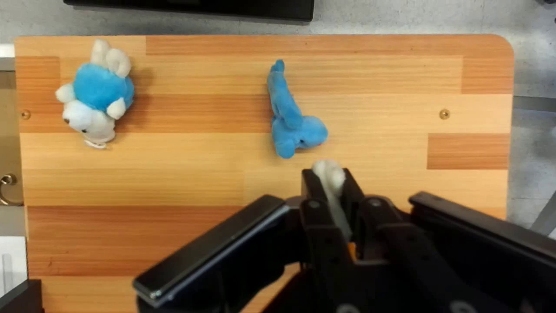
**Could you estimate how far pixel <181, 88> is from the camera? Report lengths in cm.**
I'd say 26.9 centimetres.

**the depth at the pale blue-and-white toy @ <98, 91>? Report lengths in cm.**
About 23.5 centimetres from the camera.

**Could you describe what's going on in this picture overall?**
A wooden surface is seen from above with two soft toys lying on it, one blue and one blue and white. Black gripper parts reach in from the bottom, with something whitish between them. A grey floor shows around the edges.

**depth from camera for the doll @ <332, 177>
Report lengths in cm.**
Depth: 15.6 centimetres.

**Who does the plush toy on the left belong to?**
I can't tell from the photo.

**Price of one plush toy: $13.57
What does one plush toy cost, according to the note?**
$13.57

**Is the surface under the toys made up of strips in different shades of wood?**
Yes, it has lighter and darker strips.

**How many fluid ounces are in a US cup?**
8 fluid ounces

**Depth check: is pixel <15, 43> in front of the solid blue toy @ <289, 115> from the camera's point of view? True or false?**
False.

